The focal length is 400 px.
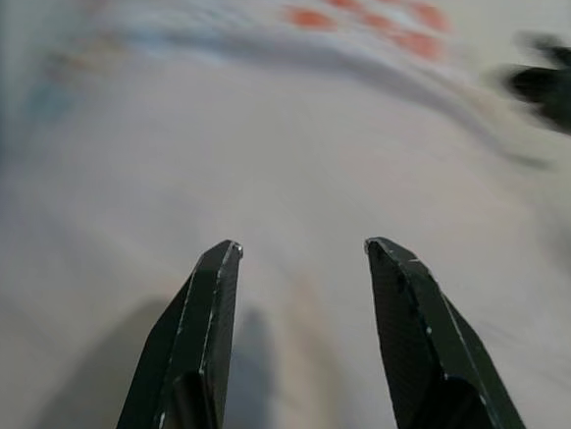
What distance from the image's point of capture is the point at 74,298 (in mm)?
121

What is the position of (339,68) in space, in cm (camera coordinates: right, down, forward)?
(3.2, -8.5, 23.3)

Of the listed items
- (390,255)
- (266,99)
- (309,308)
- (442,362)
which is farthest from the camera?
(266,99)

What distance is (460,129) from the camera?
238 millimetres

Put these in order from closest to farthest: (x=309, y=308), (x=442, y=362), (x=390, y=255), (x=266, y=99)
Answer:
(x=442, y=362)
(x=390, y=255)
(x=309, y=308)
(x=266, y=99)

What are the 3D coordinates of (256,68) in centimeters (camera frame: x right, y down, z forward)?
(-1.6, -8.2, 22.3)

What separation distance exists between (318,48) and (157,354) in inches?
8.42

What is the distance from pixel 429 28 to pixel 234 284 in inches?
10.25

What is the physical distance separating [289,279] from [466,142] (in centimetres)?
15.4

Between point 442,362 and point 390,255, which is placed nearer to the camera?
point 442,362

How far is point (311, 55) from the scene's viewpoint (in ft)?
0.77

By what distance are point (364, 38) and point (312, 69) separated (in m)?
0.05

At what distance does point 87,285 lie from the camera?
125mm

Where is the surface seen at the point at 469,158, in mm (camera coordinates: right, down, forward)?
(107, -33, 233)

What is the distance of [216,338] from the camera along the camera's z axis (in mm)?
75

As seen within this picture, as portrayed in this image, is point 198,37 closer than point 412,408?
No

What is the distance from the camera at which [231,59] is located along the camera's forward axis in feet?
0.74

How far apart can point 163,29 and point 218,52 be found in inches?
1.42

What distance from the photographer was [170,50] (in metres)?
0.23

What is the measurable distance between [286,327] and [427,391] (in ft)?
0.22

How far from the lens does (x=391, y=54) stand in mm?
251

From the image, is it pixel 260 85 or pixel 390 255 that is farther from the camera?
pixel 260 85

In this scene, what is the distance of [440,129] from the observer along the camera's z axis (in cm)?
23.3
